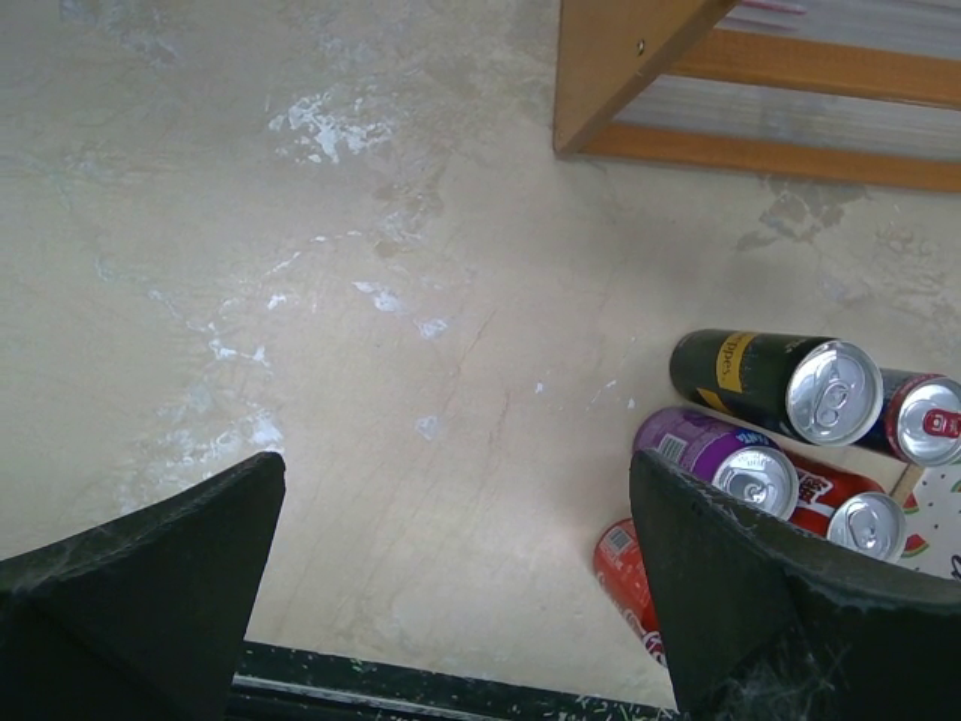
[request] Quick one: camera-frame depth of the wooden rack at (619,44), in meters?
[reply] 0.281 meters
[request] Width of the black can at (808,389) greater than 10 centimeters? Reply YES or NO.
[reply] NO
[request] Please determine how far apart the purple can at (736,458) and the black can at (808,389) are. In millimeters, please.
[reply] 58 millimeters
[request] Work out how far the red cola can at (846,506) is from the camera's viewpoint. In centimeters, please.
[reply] 33.9 centimeters
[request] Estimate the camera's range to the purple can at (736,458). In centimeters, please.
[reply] 33.0 centimeters
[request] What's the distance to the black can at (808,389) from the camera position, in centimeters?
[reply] 29.5 centimeters
